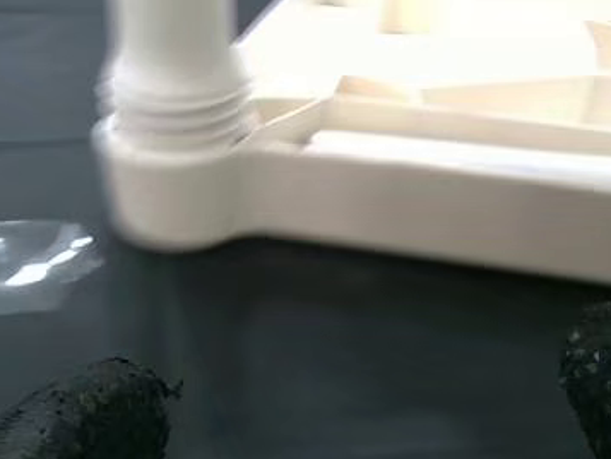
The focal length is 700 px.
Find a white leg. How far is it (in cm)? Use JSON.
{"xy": [173, 91], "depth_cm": 21.6}
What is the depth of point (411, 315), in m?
0.236
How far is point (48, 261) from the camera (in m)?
0.249
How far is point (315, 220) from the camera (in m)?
0.248
